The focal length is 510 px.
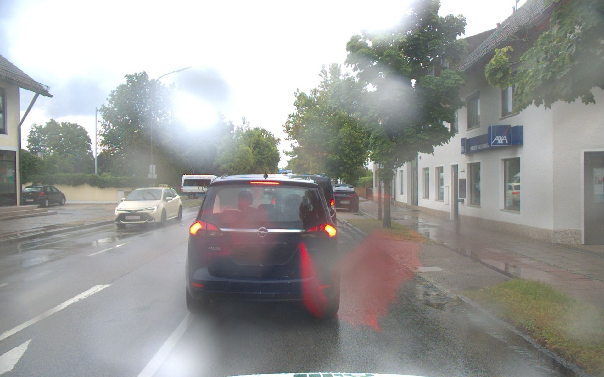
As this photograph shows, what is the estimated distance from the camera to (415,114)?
17.7 m

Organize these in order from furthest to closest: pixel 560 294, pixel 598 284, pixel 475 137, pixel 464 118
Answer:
pixel 464 118 → pixel 475 137 → pixel 598 284 → pixel 560 294

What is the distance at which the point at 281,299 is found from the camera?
5.27 meters

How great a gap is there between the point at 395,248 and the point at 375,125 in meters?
5.12

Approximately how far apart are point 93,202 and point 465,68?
98.3 feet

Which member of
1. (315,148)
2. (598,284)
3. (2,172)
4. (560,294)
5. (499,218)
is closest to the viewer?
(560,294)

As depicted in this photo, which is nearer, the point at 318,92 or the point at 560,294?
the point at 560,294

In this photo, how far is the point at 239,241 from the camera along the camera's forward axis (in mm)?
5301

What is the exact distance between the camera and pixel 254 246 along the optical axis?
5.30 m

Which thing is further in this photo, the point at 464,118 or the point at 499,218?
the point at 464,118

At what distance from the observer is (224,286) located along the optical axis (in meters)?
5.35

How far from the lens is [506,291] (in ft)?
23.0

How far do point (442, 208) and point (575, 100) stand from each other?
19.2 m

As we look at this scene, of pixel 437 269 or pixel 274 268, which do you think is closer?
pixel 274 268

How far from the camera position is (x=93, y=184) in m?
38.0

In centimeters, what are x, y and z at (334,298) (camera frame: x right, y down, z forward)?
(30, 114, 537)

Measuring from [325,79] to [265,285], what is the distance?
41.3 meters

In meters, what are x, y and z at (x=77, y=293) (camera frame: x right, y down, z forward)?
(-3.24, 1.45, 7.15)

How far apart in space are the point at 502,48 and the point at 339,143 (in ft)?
122

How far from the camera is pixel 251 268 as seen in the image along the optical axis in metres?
5.30

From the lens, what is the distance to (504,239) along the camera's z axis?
1432 centimetres

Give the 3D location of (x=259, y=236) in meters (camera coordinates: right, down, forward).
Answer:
(-0.50, 0.51, 5.32)

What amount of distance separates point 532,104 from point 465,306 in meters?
2.71
